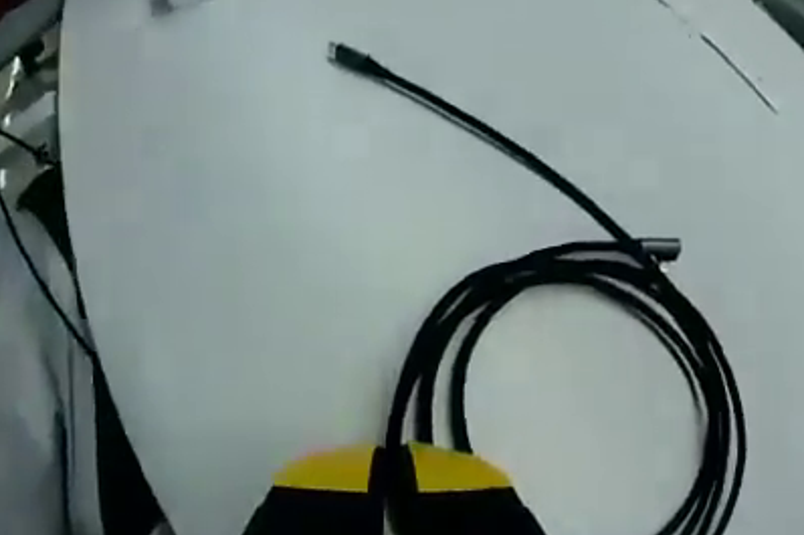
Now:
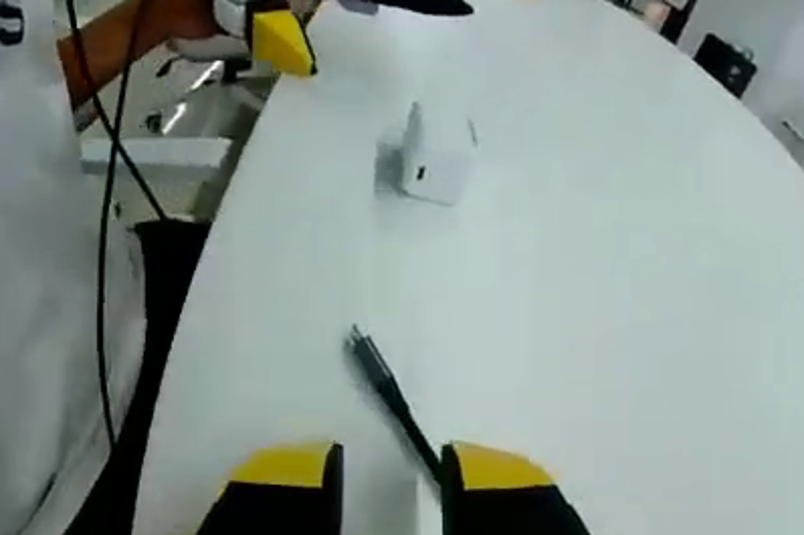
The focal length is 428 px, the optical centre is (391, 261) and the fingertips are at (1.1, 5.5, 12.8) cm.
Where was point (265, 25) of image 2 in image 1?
out of view
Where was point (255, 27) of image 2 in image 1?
out of view
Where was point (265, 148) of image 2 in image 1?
[74, 60]
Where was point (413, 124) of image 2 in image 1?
out of view
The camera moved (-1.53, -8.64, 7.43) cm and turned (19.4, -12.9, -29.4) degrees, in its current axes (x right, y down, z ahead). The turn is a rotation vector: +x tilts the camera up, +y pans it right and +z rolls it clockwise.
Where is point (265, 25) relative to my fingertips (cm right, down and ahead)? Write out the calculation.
Same point in image 1: out of view, so can't triangulate
Depth by eye ≈ 18.7 cm
Right of the camera ≈ -6.4 cm
Down from the camera ≈ -12.1 cm
Offset = (right, down, depth) − fingertips = (-6.4, -12.1, 18.7) − (1.1, 5.5, 12.8) = (-7.5, -17.6, 5.9) cm
Would closing now pinch that exact spot? no
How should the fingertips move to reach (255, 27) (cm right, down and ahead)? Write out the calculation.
Same point in image 1: out of view, so can't triangulate
Depth by eye ≈ 19.1 cm
Right of the camera ≈ -7.1 cm
Down from the camera ≈ -12.3 cm
Offset = (right, down, depth) − fingertips = (-7.1, -12.3, 19.1) − (1.1, 5.5, 12.8) = (-8.2, -17.8, 6.3) cm
Would closing now pinch that exact spot? no
